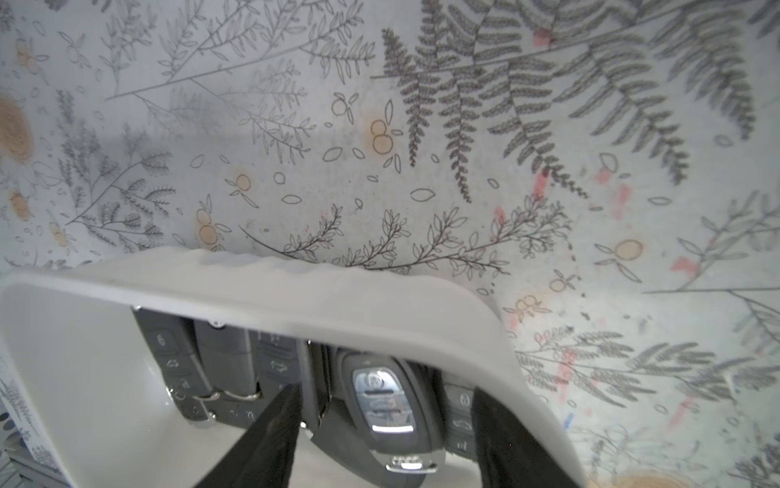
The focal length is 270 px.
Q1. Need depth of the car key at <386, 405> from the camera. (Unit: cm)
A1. It's 12.3cm away.

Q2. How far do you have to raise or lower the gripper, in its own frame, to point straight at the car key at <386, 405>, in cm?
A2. The car key at <386, 405> is 2.8cm down.

